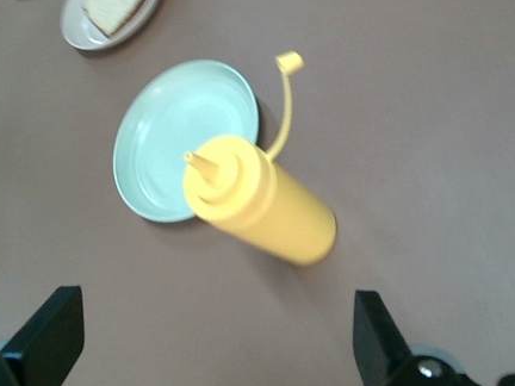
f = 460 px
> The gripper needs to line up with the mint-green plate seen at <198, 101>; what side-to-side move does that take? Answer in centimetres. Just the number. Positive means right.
-5.2
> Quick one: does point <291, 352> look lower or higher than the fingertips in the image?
lower
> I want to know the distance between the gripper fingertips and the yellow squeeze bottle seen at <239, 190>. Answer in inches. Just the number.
5.4
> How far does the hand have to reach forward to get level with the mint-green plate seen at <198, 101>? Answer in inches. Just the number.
16.0
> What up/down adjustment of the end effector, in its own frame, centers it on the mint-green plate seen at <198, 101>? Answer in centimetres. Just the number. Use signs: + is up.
5.1
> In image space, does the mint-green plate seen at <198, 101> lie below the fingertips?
no
